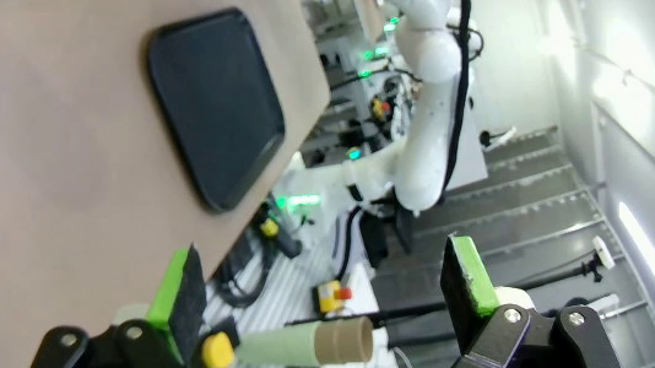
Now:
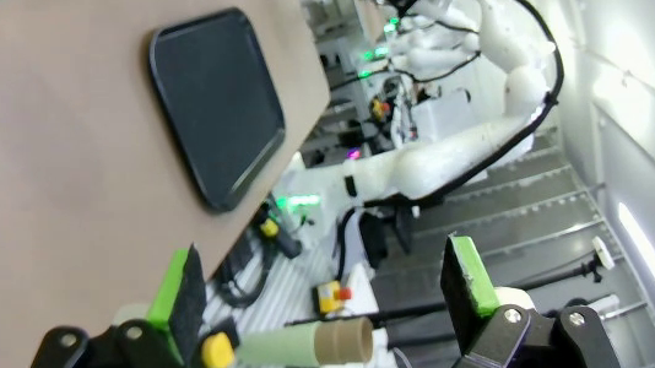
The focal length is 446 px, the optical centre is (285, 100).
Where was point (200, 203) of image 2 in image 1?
[200, 203]
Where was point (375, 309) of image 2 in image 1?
[376, 309]
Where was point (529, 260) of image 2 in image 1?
[529, 260]
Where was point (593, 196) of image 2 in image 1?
[593, 196]
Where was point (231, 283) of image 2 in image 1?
[231, 283]
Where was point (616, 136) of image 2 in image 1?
[616, 135]
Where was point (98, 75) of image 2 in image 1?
[97, 75]
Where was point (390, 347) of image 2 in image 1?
[390, 347]
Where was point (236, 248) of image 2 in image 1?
[235, 248]
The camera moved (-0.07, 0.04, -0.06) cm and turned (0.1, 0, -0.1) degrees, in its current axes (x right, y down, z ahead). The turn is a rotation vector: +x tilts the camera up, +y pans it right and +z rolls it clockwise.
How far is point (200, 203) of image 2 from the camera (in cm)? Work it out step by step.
Same point in image 1: (200, 203)
Lens distortion: small
Without the rotation = (200, 203) rotated by (-0.1, 0, 0.1) degrees = (200, 204)
Parallax in y = 204 - 203 = 1 px, too small to triangulate
Estimated depth: about 55.6 cm
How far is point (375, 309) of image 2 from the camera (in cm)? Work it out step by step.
Same point in image 1: (376, 309)
Lens distortion: too large to triangulate
Estimated depth: about 137.7 cm
